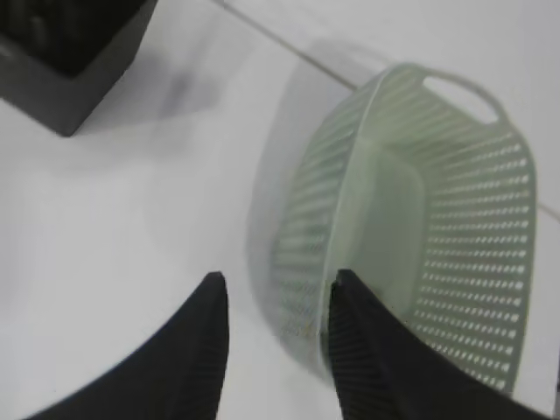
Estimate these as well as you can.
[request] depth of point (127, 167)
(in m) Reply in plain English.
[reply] 0.268 m, roughly.
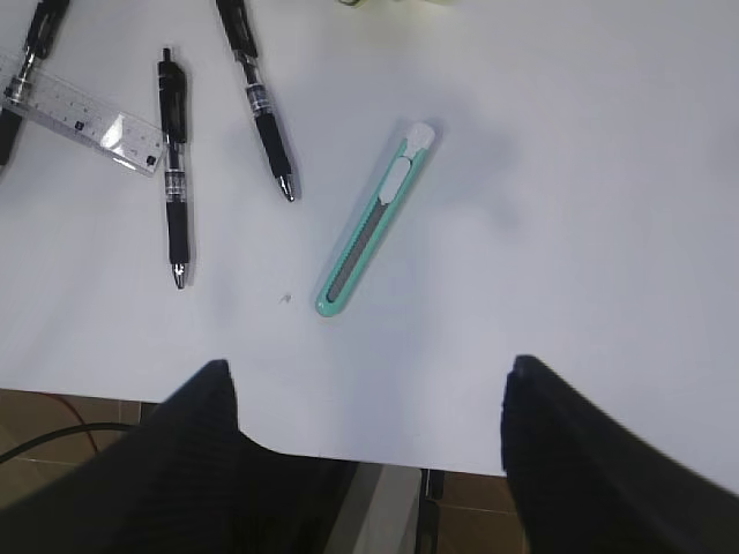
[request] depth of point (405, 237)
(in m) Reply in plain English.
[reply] 0.340 m, roughly.
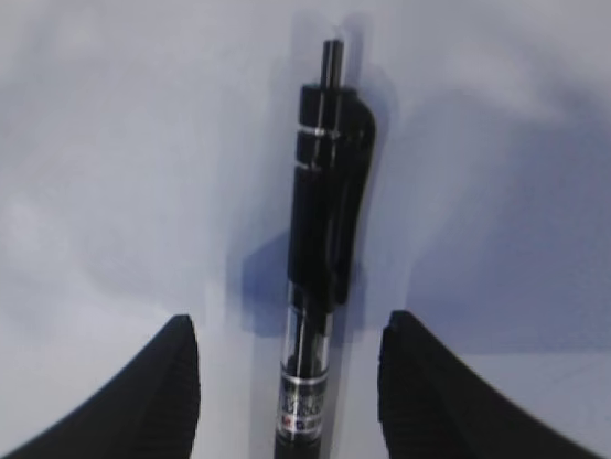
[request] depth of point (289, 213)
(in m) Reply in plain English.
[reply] 0.124 m, roughly.
